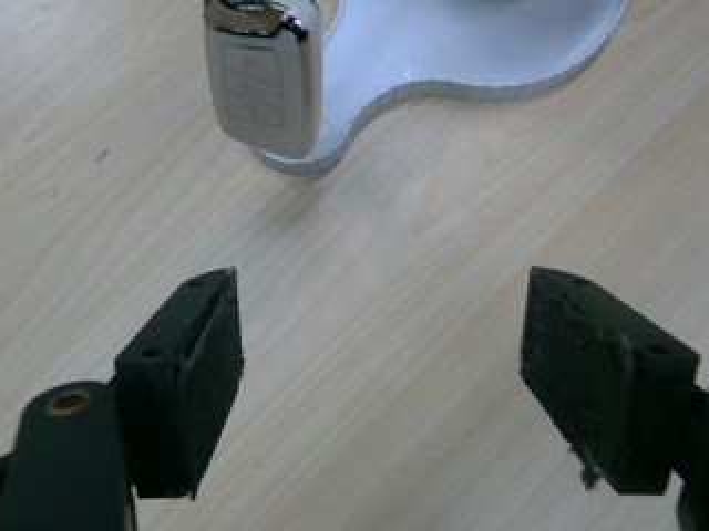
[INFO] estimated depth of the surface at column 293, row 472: 24 cm
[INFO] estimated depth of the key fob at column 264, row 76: 18 cm
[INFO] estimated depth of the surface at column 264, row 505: 23 cm
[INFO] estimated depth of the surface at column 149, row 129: 27 cm
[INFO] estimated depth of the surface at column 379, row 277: 25 cm
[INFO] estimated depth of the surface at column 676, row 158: 27 cm
